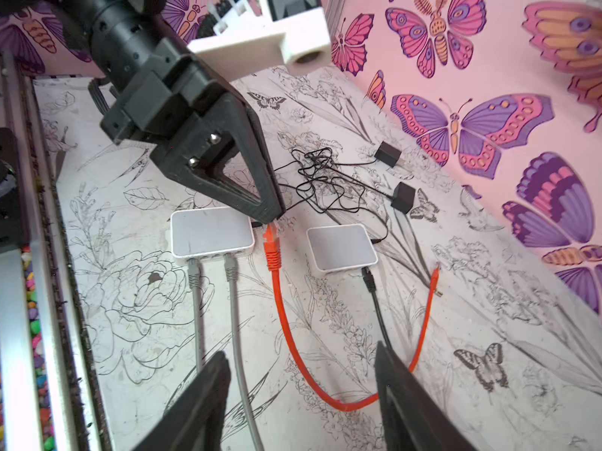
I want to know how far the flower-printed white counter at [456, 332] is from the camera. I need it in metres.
0.379

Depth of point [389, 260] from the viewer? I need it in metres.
0.420

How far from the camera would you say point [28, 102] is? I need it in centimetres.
41.5

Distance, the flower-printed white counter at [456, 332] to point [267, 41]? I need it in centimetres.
42.2

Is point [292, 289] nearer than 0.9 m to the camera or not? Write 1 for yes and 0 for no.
1

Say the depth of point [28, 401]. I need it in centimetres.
23.3

